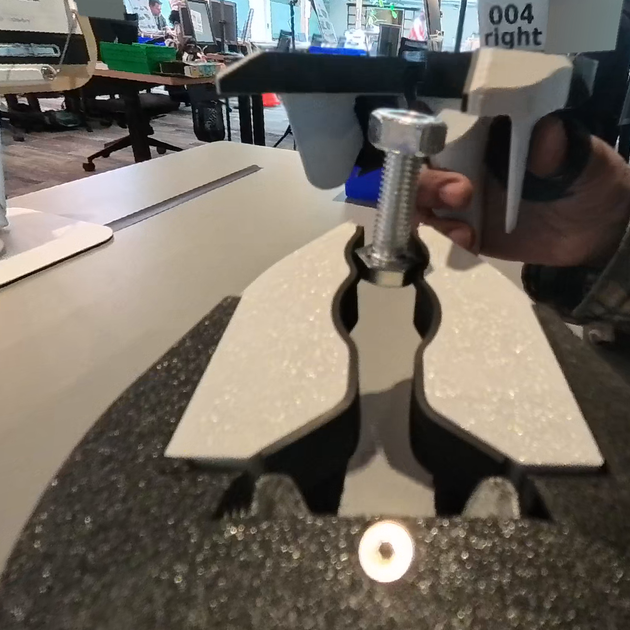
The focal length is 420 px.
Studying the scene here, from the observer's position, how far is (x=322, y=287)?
0.099 metres

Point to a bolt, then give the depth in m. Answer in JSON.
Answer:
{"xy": [396, 194], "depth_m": 0.099}

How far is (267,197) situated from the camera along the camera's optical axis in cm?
60.3

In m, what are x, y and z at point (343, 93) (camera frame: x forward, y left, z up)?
(0.172, -0.012, 0.095)

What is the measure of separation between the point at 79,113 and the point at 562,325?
15.991 feet

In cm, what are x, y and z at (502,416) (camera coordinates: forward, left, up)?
(6.8, -3.1, -1.7)

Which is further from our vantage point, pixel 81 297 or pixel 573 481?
pixel 81 297

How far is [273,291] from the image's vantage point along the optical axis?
100 millimetres

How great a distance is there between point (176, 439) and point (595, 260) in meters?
0.249

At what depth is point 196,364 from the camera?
0.278ft

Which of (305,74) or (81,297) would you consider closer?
(305,74)

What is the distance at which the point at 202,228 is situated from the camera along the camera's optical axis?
0.505 m

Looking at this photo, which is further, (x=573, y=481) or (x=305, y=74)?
(x=305, y=74)

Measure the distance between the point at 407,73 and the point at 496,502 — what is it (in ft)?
0.604

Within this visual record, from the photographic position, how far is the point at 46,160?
11.038ft

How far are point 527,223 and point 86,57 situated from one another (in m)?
0.465

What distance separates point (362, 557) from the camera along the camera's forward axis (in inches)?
2.09

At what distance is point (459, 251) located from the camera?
0.106 meters

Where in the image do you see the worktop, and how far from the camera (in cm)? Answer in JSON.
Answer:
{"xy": [50, 331], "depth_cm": 34.8}
